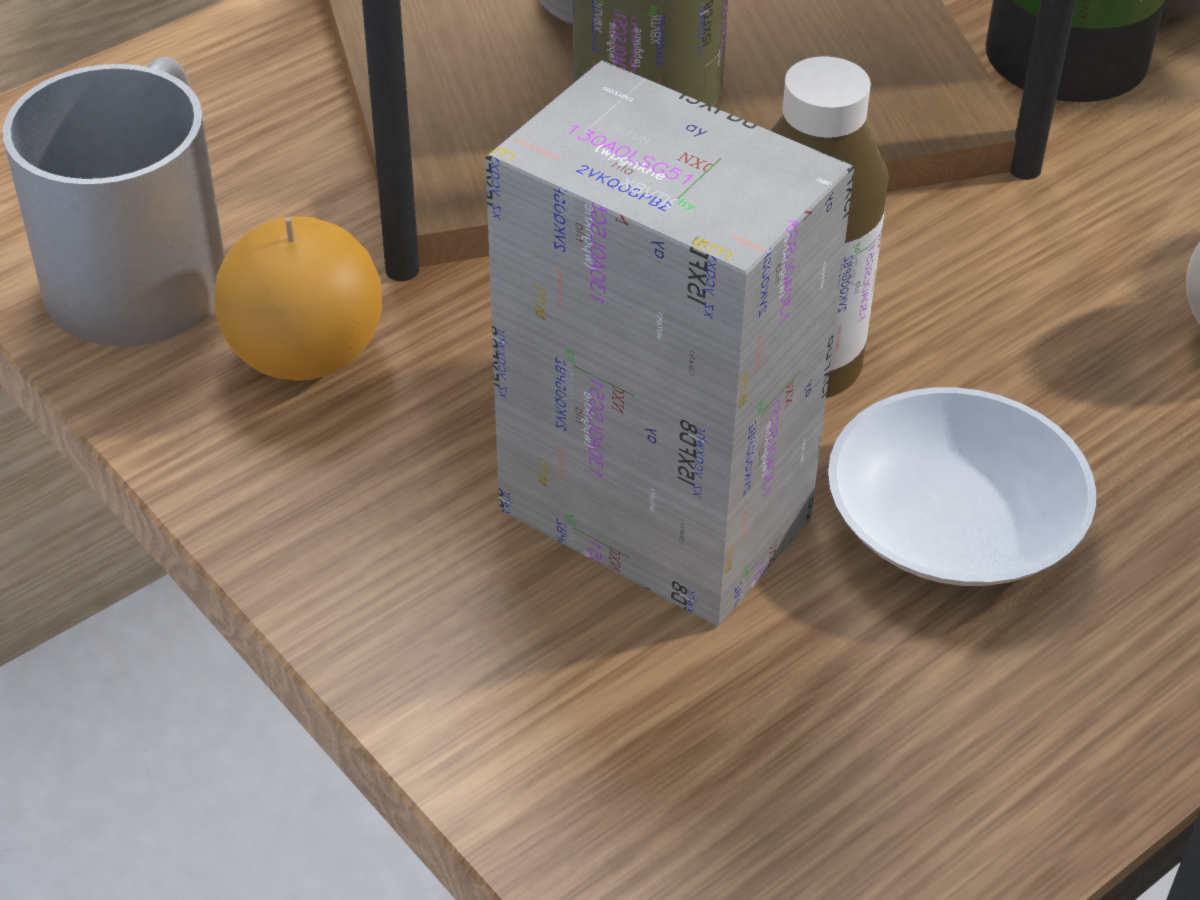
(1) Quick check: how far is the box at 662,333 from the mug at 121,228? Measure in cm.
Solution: approx. 24.6 cm
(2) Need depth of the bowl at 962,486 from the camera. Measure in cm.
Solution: approx. 77.2 cm
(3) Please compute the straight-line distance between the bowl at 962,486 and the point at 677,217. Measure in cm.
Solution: approx. 20.1 cm
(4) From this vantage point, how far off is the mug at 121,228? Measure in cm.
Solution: approx. 78.4 cm
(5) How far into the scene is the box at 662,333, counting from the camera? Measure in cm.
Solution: approx. 64.9 cm
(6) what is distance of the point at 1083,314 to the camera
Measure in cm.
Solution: approx. 84.4 cm
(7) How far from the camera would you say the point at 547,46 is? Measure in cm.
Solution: approx. 94.1 cm
